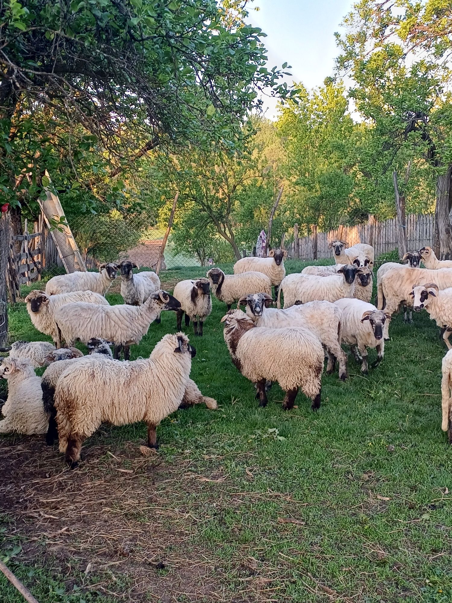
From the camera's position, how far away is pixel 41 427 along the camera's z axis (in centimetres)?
536

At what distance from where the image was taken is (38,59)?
466 cm

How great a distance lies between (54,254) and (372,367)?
568 inches

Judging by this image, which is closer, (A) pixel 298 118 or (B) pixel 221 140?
(B) pixel 221 140

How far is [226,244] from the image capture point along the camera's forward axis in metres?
30.6

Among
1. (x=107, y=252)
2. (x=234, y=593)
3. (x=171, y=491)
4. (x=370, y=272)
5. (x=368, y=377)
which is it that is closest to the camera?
(x=234, y=593)

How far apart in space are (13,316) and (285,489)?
907 cm

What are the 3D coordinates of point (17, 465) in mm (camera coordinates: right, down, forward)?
(-2153, 1690, 4797)

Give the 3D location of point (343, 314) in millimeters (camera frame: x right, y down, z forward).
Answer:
(1943, 216, 7691)

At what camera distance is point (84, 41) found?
4082 millimetres

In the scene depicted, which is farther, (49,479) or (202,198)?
(202,198)

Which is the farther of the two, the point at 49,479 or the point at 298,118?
the point at 298,118

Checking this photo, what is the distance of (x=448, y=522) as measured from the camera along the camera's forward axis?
3.69 metres

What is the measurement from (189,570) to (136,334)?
4685mm

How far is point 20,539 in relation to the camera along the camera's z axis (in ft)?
11.8

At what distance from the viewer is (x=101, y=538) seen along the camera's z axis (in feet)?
11.9

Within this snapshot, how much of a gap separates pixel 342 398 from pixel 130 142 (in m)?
4.21

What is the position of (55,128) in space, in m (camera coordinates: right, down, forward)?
(-1.93, -1.95, 5.27)

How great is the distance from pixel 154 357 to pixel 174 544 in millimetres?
2142

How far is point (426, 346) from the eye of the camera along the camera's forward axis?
8.50m

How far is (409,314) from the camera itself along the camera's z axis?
10156 millimetres

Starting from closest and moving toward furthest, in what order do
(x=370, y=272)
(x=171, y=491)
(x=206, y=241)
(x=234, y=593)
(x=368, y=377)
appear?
(x=234, y=593) < (x=171, y=491) < (x=368, y=377) < (x=370, y=272) < (x=206, y=241)

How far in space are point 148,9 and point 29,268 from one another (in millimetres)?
14352
